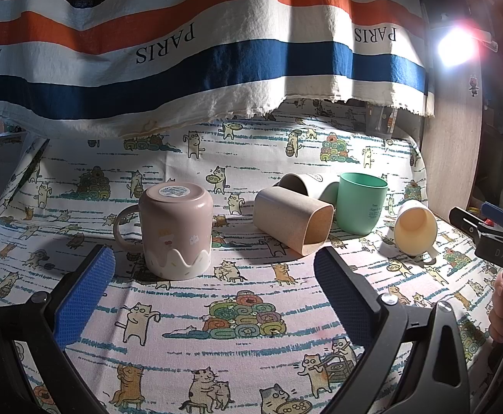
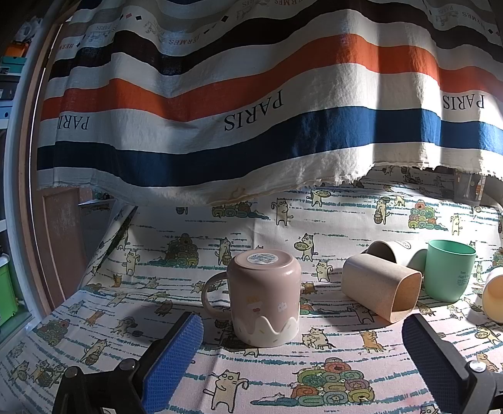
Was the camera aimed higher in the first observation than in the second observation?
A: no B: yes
A
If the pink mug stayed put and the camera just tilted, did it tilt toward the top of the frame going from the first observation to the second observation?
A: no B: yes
B
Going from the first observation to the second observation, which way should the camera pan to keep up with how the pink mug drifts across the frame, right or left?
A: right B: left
A
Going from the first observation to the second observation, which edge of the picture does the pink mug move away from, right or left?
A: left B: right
A
